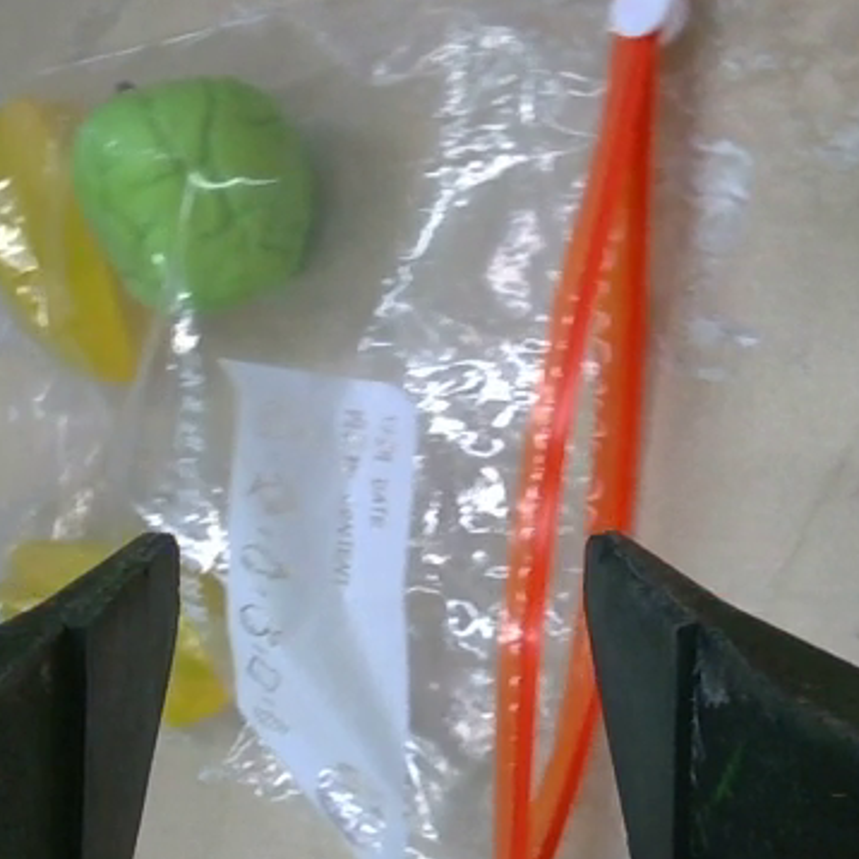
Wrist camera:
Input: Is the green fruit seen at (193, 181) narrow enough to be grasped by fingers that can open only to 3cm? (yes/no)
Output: No.
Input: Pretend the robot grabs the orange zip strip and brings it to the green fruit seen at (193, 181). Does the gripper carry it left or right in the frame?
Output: Left.
